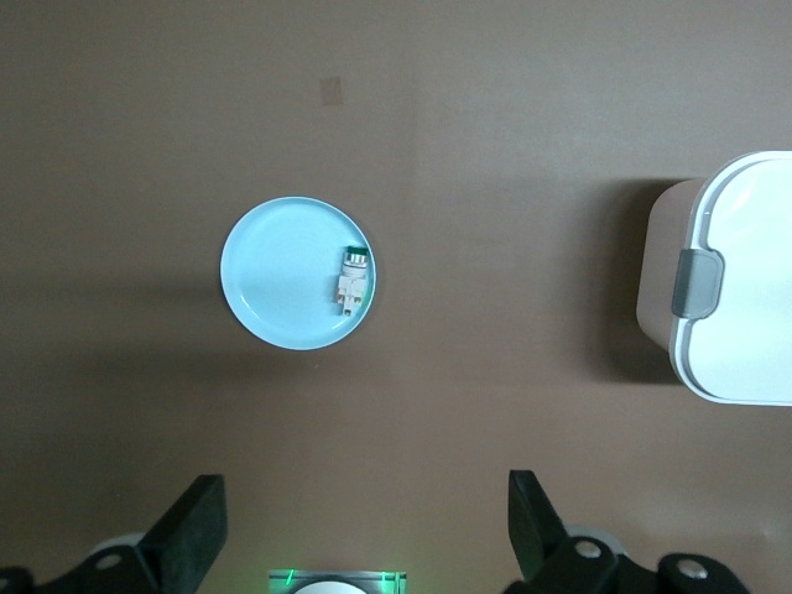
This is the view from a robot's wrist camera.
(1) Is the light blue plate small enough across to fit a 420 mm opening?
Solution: yes
